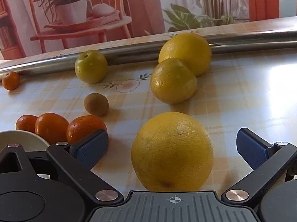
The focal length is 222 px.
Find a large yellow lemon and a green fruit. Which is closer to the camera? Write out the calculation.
Large yellow lemon: pixel (172, 152), depth ≈ 10.8 cm
Green fruit: pixel (91, 67), depth ≈ 28.2 cm
Comparison: 10.8 < 28.2
Closer to the camera: large yellow lemon
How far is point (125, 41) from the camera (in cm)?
43.9
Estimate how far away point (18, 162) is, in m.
0.068
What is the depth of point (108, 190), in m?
0.060
